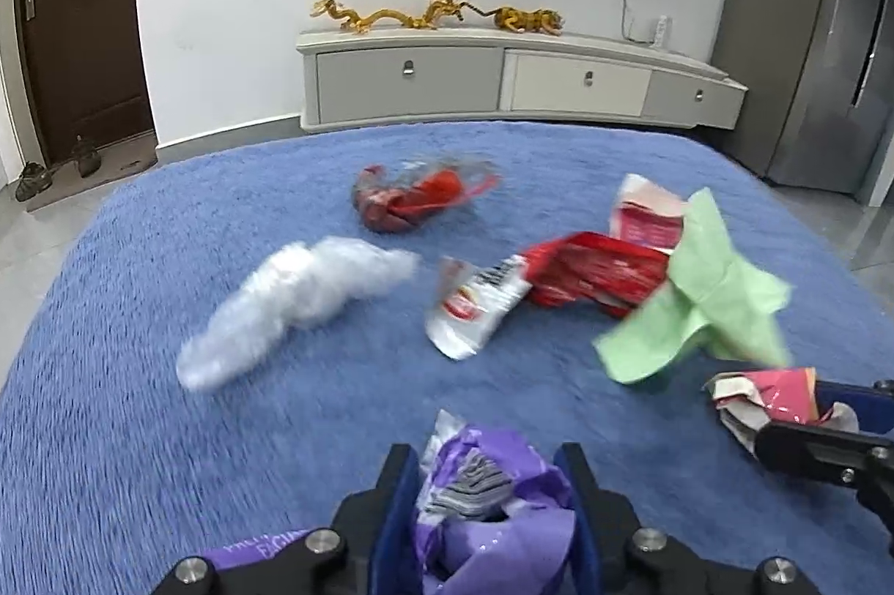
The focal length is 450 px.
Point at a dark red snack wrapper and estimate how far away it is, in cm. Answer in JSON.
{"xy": [612, 272], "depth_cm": 19.6}
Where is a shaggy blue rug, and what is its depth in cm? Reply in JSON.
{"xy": [271, 460], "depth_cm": 14.4}
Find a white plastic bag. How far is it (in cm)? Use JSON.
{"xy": [300, 285], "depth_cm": 17.3}
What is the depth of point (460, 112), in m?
1.32
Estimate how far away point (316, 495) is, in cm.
13.8
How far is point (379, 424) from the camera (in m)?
0.16
